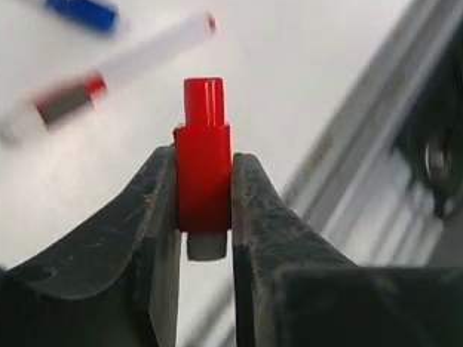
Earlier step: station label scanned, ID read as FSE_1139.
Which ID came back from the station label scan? FSE_1139
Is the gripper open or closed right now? It's closed on an object.
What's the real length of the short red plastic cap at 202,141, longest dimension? It measures roughly 3.4 centimeters.
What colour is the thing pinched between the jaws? Mostly red, with a grey end
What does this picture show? A dark two-fingered gripper holds a small item above a white surface, with a blurry marker-like object and another item in the background.
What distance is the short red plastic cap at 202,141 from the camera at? About 13.0 centimeters.
